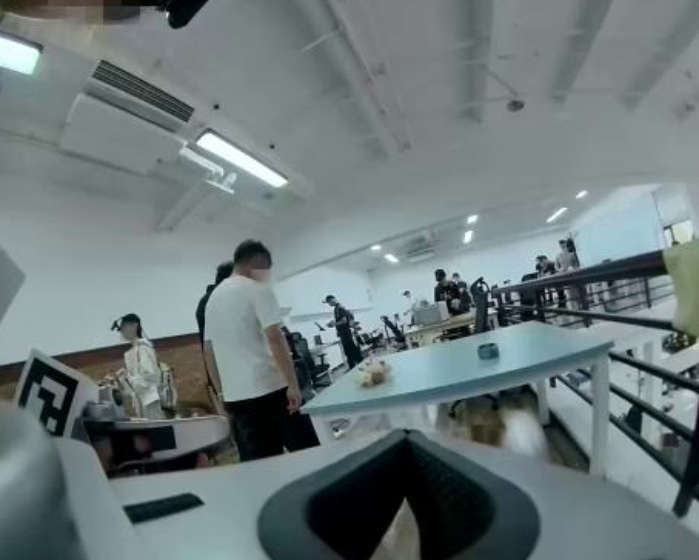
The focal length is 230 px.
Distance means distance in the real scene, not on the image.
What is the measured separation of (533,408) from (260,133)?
153.86 inches

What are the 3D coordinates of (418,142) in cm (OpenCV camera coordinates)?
(95.8, -217.3, 332.7)

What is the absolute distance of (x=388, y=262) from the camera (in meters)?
6.02

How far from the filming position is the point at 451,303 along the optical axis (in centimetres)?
306.7

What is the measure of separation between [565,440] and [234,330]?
6.448 ft

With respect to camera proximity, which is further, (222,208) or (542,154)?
(222,208)

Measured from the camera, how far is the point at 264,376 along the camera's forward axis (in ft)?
3.62

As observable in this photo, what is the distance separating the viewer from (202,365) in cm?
283.5

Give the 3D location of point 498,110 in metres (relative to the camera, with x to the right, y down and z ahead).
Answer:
(1.983, -2.625, 2.657)

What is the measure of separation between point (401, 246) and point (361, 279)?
1.39 metres

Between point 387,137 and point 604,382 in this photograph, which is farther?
point 387,137

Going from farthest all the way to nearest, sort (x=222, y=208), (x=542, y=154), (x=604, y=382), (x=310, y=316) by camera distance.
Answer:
(x=310, y=316)
(x=222, y=208)
(x=542, y=154)
(x=604, y=382)

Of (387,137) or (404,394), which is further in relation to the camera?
(387,137)

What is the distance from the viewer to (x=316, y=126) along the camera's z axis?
275.2 cm

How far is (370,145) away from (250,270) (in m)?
2.79

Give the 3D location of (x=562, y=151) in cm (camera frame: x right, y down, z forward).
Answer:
(299.0, -211.6, 240.9)

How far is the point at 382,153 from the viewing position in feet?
11.36

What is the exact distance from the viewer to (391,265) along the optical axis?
598.2 centimetres

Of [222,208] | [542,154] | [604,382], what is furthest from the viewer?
[222,208]

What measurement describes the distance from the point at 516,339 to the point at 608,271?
51.8cm

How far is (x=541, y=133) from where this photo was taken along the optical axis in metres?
2.56

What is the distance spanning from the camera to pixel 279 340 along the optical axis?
3.713ft

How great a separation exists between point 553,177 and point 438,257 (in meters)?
3.26
